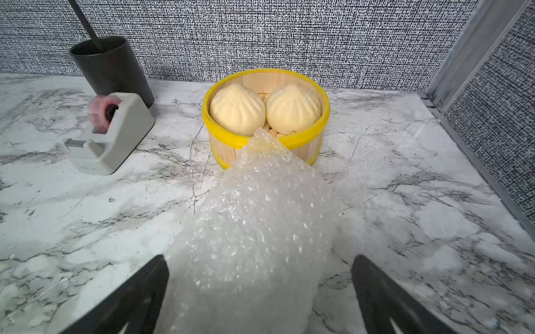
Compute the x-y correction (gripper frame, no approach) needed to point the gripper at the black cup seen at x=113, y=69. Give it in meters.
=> The in-plane displacement from the gripper axis to the black cup seen at x=113, y=69 amounts to 0.223 m to the left and 0.079 m up.
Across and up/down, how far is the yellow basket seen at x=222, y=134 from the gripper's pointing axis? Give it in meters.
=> The gripper should go 0.043 m to the left and 0.022 m up.
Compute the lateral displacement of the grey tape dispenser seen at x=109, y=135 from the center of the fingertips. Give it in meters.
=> 0.201 m to the left or so.
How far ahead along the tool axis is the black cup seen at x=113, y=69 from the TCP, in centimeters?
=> The black cup seen at x=113, y=69: 24.4 cm.
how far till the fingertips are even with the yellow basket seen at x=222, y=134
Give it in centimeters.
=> Roughly 13.3 cm.
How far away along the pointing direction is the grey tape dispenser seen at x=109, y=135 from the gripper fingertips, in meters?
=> About 0.172 m, forward only.
